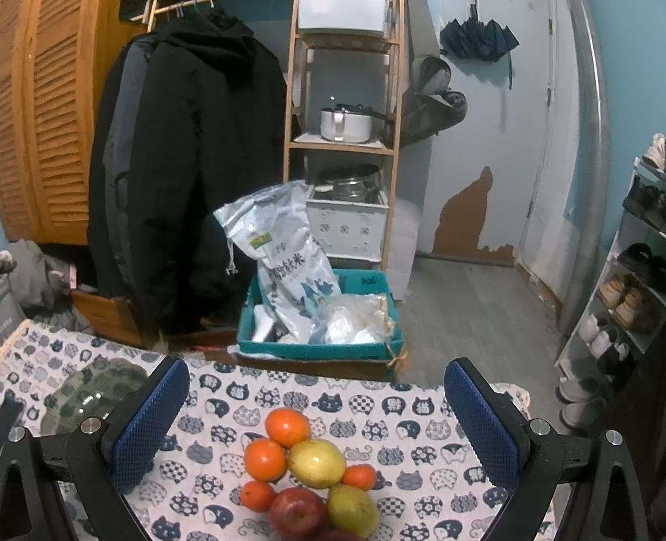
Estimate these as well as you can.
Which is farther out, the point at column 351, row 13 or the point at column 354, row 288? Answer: the point at column 354, row 288
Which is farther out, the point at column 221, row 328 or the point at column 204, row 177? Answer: the point at column 221, row 328
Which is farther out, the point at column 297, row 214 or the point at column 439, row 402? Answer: the point at column 297, row 214
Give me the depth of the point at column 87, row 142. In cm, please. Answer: 58cm
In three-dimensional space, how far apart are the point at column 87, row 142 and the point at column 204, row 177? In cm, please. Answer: 40cm
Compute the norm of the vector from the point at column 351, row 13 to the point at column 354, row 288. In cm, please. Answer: 72cm
